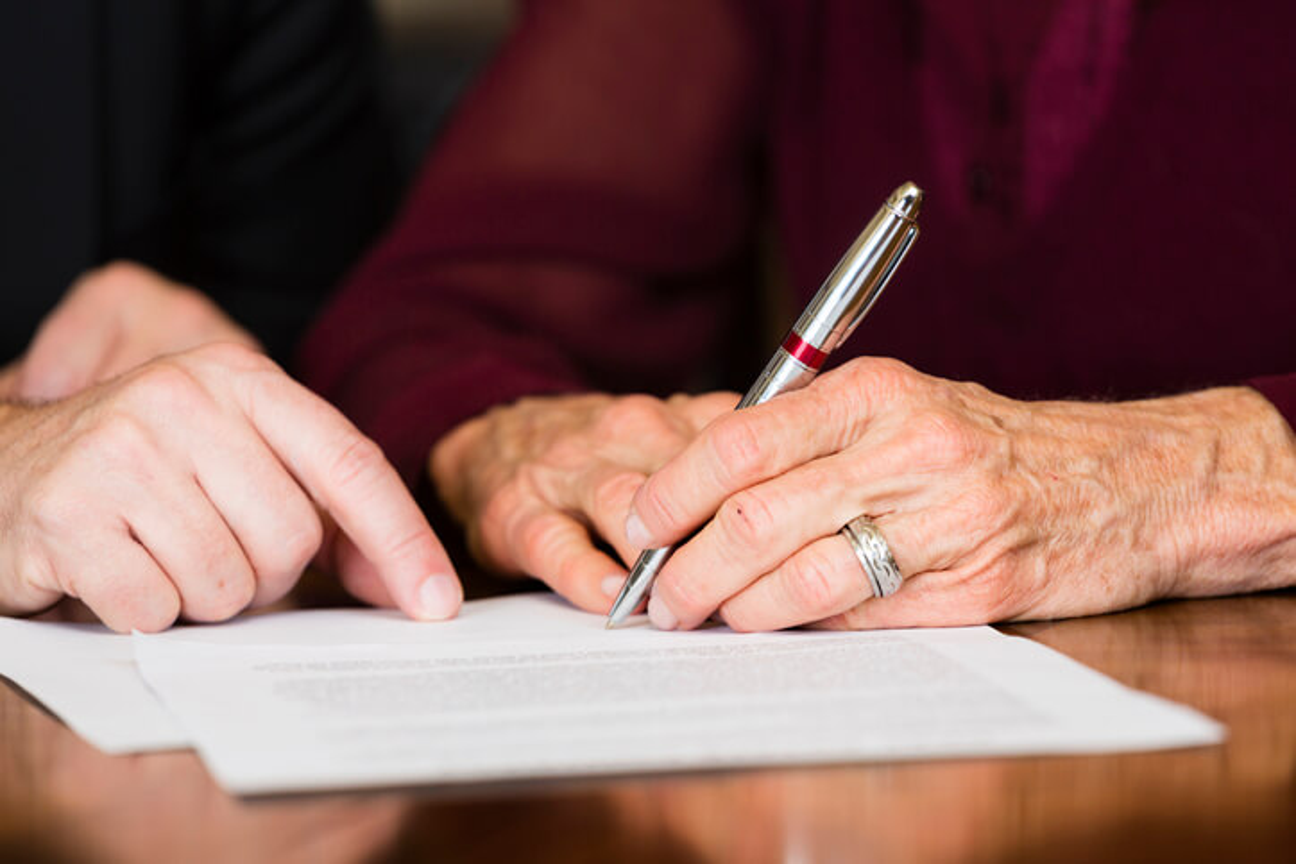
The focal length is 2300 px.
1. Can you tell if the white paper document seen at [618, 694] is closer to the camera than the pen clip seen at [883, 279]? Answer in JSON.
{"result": true}
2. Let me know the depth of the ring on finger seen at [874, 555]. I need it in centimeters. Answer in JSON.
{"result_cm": 58.7}
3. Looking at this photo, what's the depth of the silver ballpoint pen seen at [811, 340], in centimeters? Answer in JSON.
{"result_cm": 60.9}
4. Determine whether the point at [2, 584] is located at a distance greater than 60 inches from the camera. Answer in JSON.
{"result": false}
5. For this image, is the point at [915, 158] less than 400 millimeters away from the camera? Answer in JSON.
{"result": false}
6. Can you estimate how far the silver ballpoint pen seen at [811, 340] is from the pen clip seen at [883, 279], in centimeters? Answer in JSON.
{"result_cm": 2.6}
